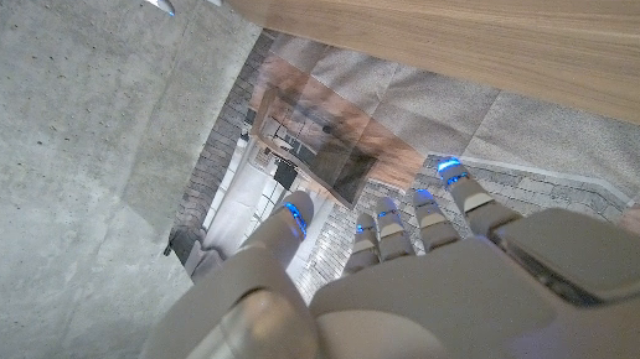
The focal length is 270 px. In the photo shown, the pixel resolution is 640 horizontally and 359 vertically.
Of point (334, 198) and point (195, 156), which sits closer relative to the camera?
point (334, 198)

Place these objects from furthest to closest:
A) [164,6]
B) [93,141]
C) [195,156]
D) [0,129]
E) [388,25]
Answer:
[195,156]
[93,141]
[0,129]
[388,25]
[164,6]

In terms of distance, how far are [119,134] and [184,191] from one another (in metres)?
0.279

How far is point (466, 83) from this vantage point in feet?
1.725

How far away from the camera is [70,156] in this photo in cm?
80.0

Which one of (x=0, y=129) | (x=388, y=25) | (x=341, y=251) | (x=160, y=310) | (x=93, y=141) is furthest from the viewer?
(x=160, y=310)

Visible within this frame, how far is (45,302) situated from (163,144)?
0.604m

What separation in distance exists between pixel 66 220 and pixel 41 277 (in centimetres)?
19.3

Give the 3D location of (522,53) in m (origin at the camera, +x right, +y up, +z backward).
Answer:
(0.263, 0.149, -0.356)

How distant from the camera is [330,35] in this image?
675 millimetres

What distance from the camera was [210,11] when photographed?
0.888 m

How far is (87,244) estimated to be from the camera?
36.12 inches

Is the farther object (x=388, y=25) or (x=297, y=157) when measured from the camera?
(x=297, y=157)

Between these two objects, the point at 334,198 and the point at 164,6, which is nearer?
the point at 164,6

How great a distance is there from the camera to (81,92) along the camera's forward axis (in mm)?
762

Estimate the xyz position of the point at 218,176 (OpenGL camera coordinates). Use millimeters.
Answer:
(-353, 8, -970)

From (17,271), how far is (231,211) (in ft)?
2.068

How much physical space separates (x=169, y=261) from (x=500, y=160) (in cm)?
120.6

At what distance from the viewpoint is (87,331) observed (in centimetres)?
104.3

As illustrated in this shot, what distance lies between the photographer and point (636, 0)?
0.222 meters

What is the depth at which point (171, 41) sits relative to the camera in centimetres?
85.3

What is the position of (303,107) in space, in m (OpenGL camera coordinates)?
(-0.045, 0.183, -0.767)

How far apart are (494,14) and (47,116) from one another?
39.55 inches
